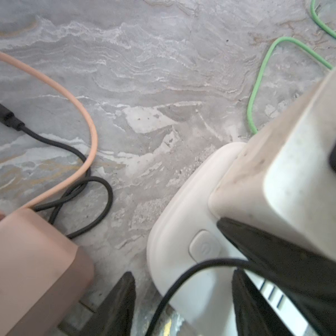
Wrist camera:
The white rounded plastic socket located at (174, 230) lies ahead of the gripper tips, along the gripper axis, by 1.3 cm.
